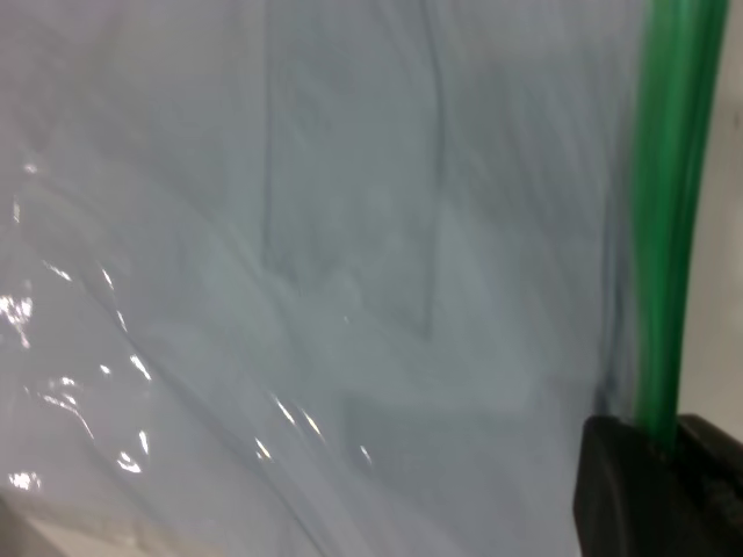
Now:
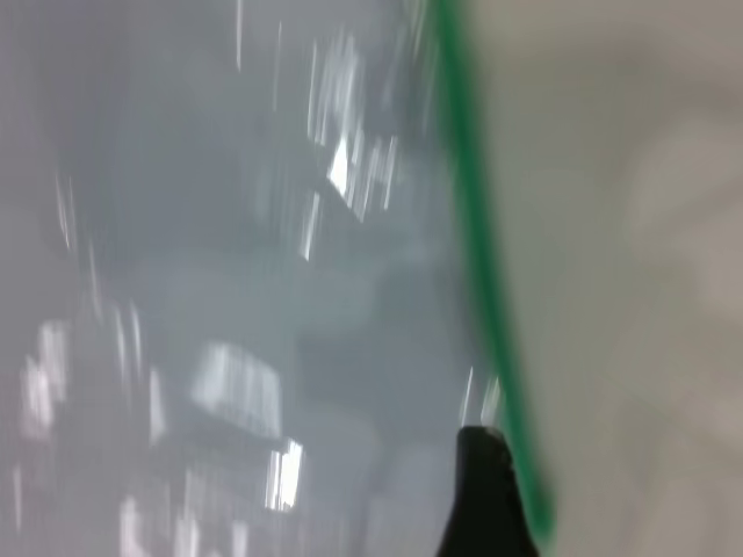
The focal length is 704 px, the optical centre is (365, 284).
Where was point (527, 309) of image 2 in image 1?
[707, 325]
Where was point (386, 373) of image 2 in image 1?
[539, 353]
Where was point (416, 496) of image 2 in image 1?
[534, 487]
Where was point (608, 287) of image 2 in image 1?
out of view
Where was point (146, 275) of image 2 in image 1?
[329, 196]
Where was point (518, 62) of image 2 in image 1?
out of view
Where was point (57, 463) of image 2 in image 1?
[192, 359]
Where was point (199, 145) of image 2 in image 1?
[419, 77]
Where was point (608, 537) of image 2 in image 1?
out of view
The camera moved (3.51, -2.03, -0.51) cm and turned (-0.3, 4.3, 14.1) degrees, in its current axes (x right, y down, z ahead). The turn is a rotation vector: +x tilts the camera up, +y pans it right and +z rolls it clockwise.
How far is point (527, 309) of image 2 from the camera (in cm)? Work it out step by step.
Match in image 1: (707, 325)
Lens distortion: small
Corrected for the turn = (707, 325) rotated by (0.3, -4.3, -14.1) degrees = (644, 245)
Shift in x = 644 - 527 = 117 px
Pixels from centre = 644 - 365 = 279 px
Depth = (focal length * move right - pixels from centre * move ahead) / shift = (704 * 3.51 - 279 * (-0.51)) / 117 = (2471.04 - (-142.29)) / 117 = 2613.33 / 117 = 22.3 cm
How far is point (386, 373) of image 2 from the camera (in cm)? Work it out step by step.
Match in image 1: (539, 353)
Lens distortion: small
Corrected for the turn = (539, 353) rotated by (0.3, -4.3, -14.1) degrees = (495, 311)
Shift in x = 495 - 386 = 109 px
Pixels from centre = 495 - 365 = 130 px
Depth = (focal length * move right - pixels from centre * move ahead) / shift = (704 * 3.51 - 130 * (-0.51)) / 109 = (2471.04 - (-66.3)) / 109 = 2537.34 / 109 = 23.3 cm
